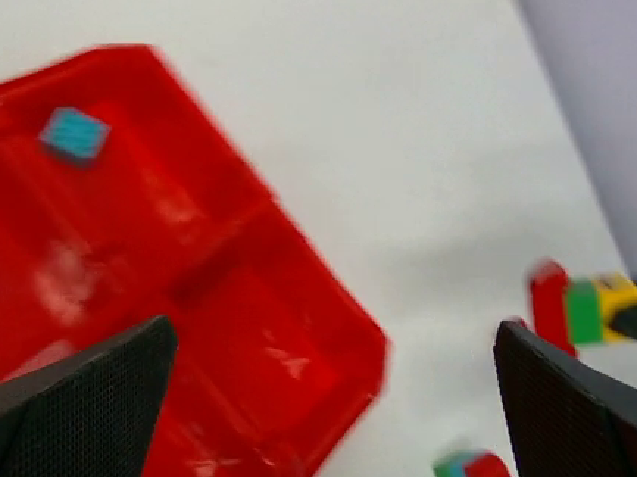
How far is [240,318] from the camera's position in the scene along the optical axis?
1.486ft

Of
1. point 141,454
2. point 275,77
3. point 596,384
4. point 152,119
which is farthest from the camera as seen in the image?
point 275,77

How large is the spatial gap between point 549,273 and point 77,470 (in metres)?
0.293

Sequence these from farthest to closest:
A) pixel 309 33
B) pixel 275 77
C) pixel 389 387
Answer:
pixel 309 33, pixel 275 77, pixel 389 387

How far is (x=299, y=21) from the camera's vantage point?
0.598 m

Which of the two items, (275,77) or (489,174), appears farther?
(489,174)

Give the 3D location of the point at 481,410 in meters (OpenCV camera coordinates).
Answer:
(0.160, 0.167, 0.547)

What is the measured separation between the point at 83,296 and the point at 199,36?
0.898ft

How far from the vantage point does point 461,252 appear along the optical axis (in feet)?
1.992

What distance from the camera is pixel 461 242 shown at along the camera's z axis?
24.11 inches

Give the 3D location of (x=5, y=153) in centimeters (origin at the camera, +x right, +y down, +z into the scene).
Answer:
(-17.7, -4.8, 33.6)

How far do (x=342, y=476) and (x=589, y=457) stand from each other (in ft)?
1.315

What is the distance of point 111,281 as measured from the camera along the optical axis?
0.336m

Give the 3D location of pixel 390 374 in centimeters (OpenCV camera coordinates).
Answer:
(6.5, 12.2, 51.0)

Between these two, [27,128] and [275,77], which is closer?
[27,128]

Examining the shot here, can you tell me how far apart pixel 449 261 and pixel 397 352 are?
0.412 feet

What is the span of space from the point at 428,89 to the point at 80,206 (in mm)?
446

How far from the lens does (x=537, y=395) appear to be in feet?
0.364

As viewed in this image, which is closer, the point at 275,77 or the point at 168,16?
the point at 168,16

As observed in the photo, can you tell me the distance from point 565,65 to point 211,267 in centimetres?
63.6

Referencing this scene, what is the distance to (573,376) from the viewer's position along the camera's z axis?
10.0cm

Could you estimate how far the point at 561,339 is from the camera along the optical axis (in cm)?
32.8

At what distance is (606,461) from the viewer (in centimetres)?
7.9
